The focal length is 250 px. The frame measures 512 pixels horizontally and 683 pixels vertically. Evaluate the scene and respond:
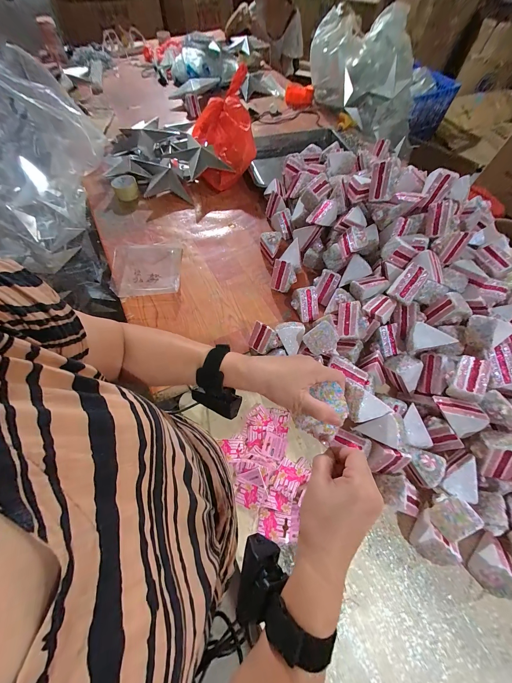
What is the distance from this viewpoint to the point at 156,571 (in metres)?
0.180

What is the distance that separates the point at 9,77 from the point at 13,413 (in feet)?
3.966

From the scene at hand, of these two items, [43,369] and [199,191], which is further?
[199,191]

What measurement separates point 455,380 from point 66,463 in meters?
0.614

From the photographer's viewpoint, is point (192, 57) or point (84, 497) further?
point (192, 57)

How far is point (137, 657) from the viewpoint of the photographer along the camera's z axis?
0.479 ft

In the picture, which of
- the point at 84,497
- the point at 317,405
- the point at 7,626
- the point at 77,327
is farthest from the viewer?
the point at 317,405

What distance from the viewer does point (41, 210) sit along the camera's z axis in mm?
855

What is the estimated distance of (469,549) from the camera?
1.550ft

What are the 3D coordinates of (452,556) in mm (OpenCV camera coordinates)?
(328, 359, 419)

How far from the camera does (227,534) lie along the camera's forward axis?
0.345m

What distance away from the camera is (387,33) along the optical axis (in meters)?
1.030

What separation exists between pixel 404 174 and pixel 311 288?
15.80 inches

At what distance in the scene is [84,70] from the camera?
1.230 m

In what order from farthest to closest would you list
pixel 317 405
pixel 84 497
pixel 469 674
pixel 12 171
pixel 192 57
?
pixel 192 57 → pixel 12 171 → pixel 469 674 → pixel 317 405 → pixel 84 497

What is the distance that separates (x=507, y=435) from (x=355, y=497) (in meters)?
0.442

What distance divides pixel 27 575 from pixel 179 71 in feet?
6.684

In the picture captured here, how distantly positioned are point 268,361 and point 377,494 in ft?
0.593

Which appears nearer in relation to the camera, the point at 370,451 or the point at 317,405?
the point at 317,405

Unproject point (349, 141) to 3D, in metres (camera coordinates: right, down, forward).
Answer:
(0.391, -0.836, 1.049)

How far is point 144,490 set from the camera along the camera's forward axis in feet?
0.654

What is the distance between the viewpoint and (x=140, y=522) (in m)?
0.187

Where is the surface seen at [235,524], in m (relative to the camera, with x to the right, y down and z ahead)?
(-0.031, 0.279, 0.382)
